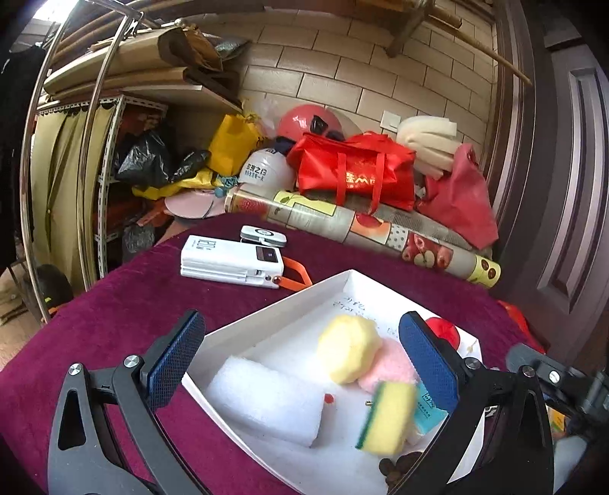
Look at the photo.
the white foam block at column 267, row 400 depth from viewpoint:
15 cm
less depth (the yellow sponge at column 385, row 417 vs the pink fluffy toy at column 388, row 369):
the yellow sponge
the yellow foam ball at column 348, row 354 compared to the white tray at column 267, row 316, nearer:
the yellow foam ball
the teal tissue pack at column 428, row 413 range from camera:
15 cm
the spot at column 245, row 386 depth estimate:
15 cm
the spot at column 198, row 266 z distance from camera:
30 cm
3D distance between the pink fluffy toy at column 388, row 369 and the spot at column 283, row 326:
13 cm
